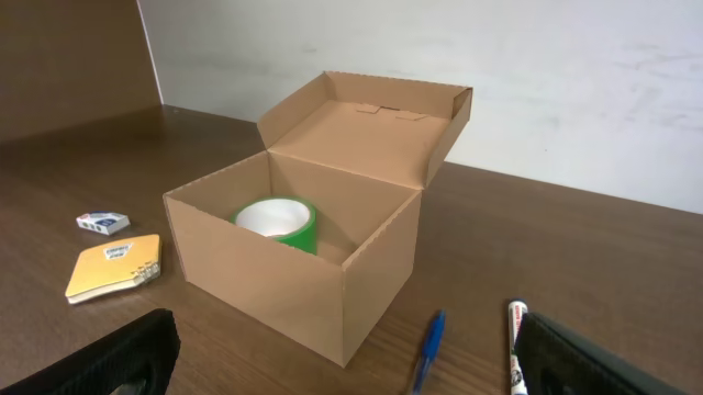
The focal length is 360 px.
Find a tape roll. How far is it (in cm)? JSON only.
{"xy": [279, 217], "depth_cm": 38.4}
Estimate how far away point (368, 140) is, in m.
0.404
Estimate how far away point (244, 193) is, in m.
0.392
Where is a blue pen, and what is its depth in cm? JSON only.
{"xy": [431, 347], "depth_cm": 28.8}
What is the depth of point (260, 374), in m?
0.274
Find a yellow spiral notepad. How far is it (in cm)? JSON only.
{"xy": [115, 264], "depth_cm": 36.4}
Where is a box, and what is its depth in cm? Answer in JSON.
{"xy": [359, 133], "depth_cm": 41.8}
